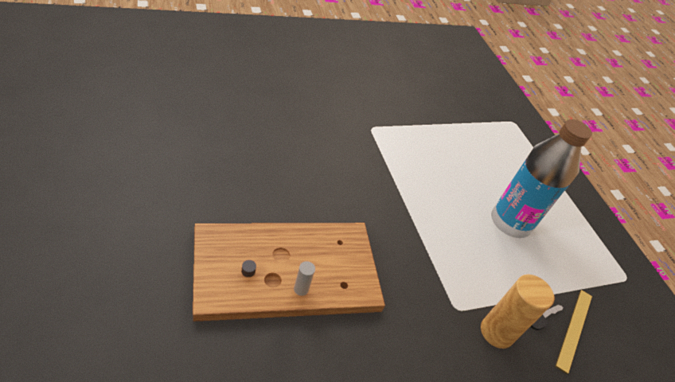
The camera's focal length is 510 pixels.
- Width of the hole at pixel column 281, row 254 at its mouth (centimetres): 2 centimeters
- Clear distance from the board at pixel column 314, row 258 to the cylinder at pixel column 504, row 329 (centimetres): 11 centimeters
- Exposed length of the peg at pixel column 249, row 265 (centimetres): 1 centimeter
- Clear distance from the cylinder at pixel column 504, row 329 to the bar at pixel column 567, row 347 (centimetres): 5 centimeters
